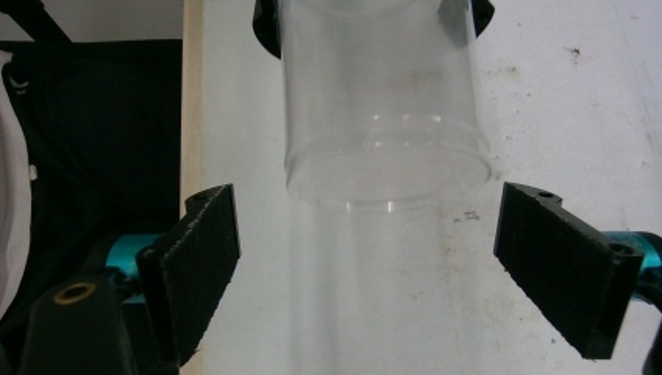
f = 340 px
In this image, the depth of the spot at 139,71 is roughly 14.9 inches.
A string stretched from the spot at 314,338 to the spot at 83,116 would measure 13.1 inches.
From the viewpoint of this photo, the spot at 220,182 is 8.1 inches away.
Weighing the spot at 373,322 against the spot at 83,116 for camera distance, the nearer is the spot at 373,322.
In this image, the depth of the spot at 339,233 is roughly 7.9 inches.
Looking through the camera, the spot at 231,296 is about 7.5 inches away.
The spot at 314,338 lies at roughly 7.4 inches from the camera.
